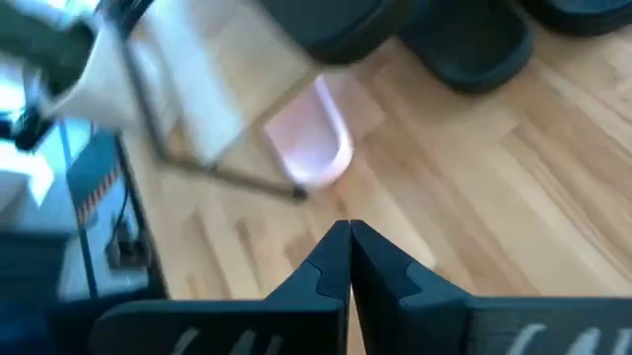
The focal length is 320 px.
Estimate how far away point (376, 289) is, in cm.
7.3
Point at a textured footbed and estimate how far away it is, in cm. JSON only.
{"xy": [466, 35], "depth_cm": 28.2}
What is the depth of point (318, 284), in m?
0.06
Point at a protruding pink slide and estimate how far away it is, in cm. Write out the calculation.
Pixel: (308, 132)
Edges: (277, 153), (344, 120)
Apparent span = √((344 − 277)² + (153 − 120)²) = 75 px
Real span ≈ 9.0 cm
Distance = focal length × real span / apparent span = 320 × 9.0 / 75 = 38.4 cm
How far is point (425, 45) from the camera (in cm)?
30.0
